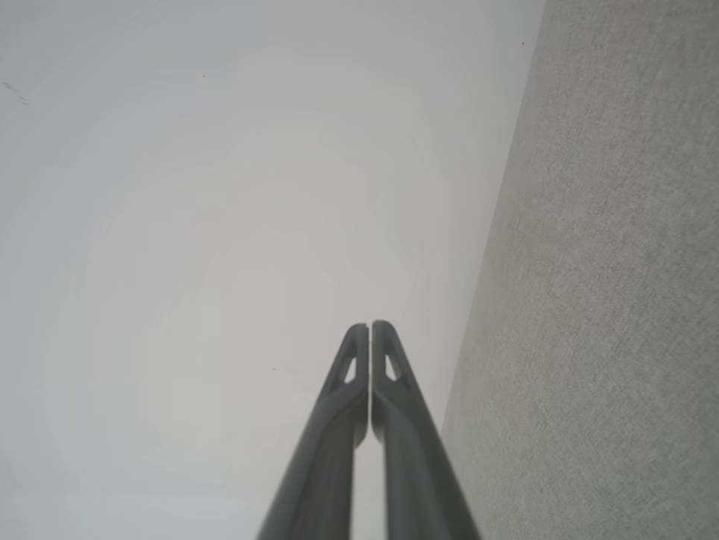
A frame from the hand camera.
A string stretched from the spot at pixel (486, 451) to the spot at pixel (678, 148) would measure 328 mm.
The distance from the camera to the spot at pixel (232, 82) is 458 mm.
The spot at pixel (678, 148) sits 155 mm from the camera.
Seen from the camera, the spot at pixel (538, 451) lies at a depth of 264 mm.
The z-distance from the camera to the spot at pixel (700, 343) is 142 mm.
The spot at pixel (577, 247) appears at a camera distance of 228 mm.
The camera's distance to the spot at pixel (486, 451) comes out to 377 mm.
